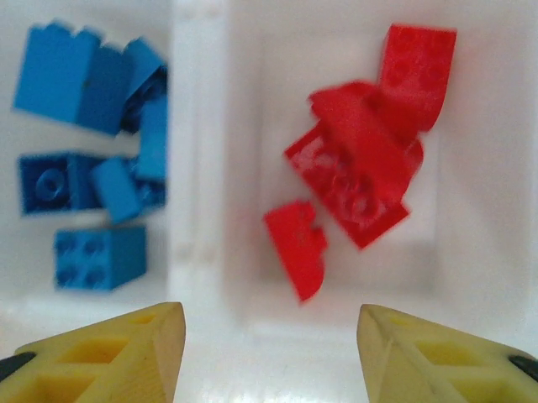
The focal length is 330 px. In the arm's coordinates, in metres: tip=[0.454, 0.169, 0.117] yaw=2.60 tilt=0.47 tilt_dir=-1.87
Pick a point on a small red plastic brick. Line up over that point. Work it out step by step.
Small red plastic brick: at (301, 243)
Spot straight below the gripper: (288, 271)
Gap right in the picture ≈ 0.006 m
Gap up in the picture ≈ 0.014 m
Picture right, in the arm's axes = (cos(yaw), sin(yaw)) = (cos(2.60), sin(2.60)) = (-0.857, 0.516)
Picture up, in the arm's axes = (-sin(yaw), cos(yaw)) = (-0.516, -0.857)
Move = gap right * picture right + gap up * picture up = 0.006 * (-0.857, 0.516) + 0.014 * (-0.516, -0.857) = (-0.012, -0.009) m
Target = tip + move = (0.454, 0.169) + (-0.012, -0.009) = (0.442, 0.160) m
Length of the move = sqrt((-0.012)^2 + (-0.009)^2) = 0.015 m
Lined up before the move (within 0.02 m)? 0.015 < 0.02, so yes
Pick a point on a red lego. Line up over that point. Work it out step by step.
Red lego: at (346, 193)
Spot straight below the gripper: (288, 271)
Gap right in the picture ≈ 0.028 m
Gap up in the picture ≈ 0.038 m
Picture right, in the arm's axes = (cos(yaw), sin(yaw)) = (cos(2.60), sin(2.60)) = (-0.857, 0.516)
Picture up, in the arm's axes = (-sin(yaw), cos(yaw)) = (-0.516, -0.857)
Move = gap right * picture right + gap up * picture up = 0.028 * (-0.857, 0.516) + 0.038 * (-0.516, -0.857) = (-0.044, -0.018) m
Target = tip + move = (0.454, 0.169) + (-0.044, -0.018) = (0.410, 0.151) m
Length of the move = sqrt((-0.044)^2 + (-0.018)^2) = 0.048 m
Lined up before the move (within 0.02 m)? 0.048 >= 0.02, so no
